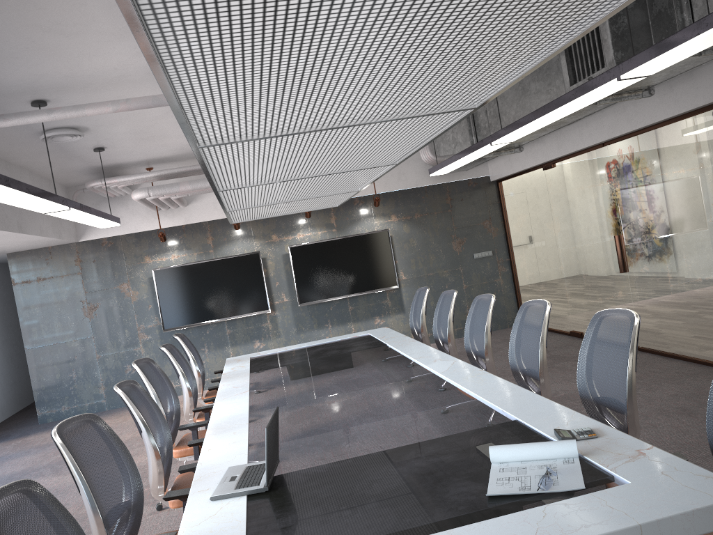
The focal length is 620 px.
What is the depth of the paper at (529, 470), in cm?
239.5
